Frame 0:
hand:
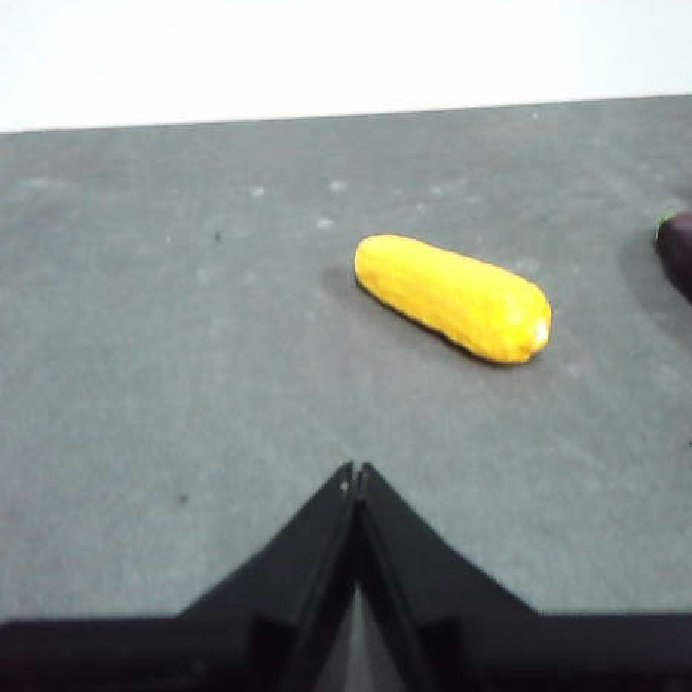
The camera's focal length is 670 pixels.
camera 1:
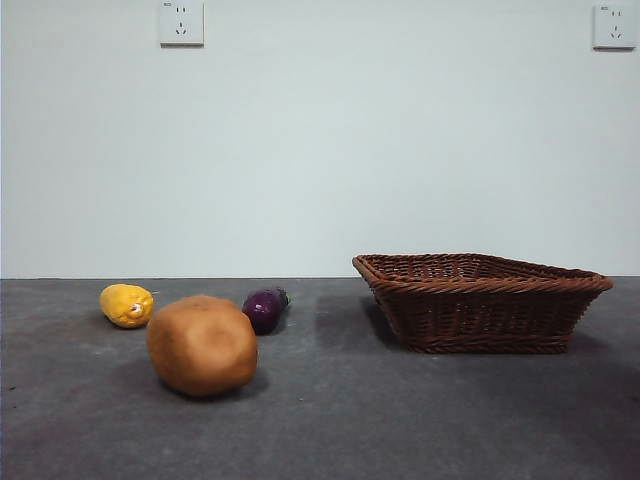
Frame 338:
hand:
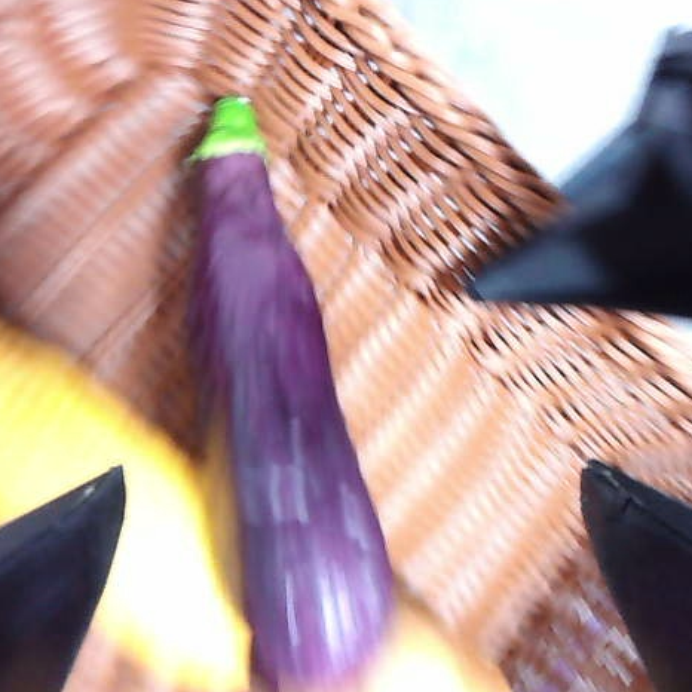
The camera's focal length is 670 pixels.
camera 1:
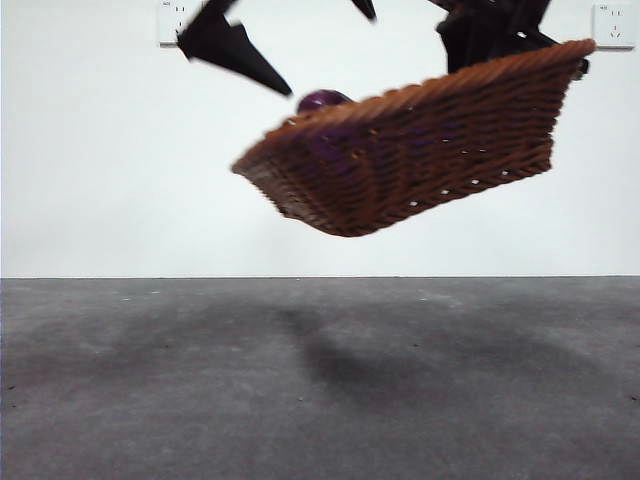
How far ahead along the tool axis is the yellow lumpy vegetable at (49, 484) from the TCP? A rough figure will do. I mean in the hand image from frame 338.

4 cm

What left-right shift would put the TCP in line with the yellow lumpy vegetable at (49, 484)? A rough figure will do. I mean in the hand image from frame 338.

Left by 8 cm

